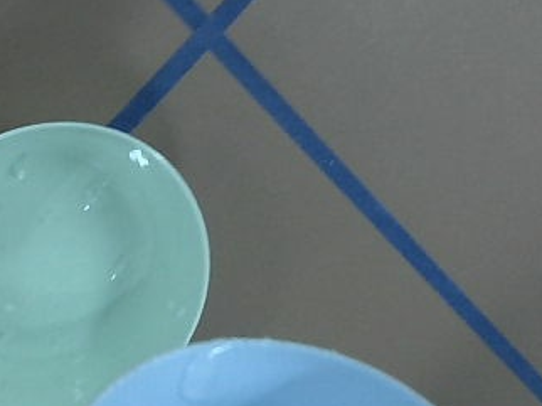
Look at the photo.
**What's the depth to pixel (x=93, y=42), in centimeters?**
31.7

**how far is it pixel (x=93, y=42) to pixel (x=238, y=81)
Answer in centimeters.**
6.8

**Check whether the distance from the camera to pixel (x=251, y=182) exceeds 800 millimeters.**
nope

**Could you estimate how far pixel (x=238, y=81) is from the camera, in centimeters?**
34.7

